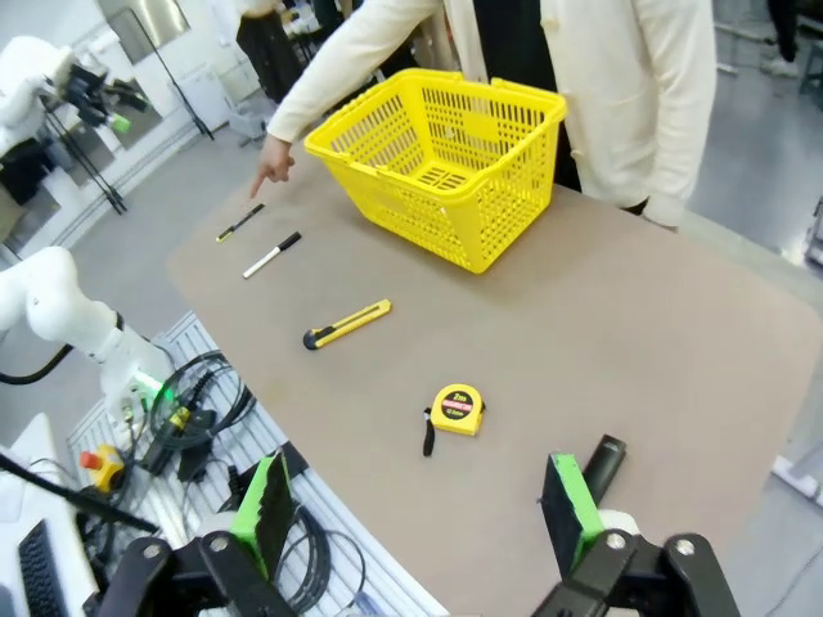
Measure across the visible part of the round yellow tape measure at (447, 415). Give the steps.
Real size ≈ 7.4 cm
Edge pixels: (427, 425), (482, 400)
Size in the image = √((482 − 427)² + (425 − 400)²) = 60 px
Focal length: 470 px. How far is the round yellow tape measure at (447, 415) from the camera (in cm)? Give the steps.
Distance from the camera = focal length × real size / size in the image = 470 × 7.4 / 60 = 58.0 cm
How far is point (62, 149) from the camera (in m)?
3.225
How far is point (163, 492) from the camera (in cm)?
78.4
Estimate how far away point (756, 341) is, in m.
0.487
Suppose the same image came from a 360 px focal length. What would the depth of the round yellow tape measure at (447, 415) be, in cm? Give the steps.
Distance from the camera = focal length × real size / size in the image = 360 × 7.4 / 60 = 44.4 cm
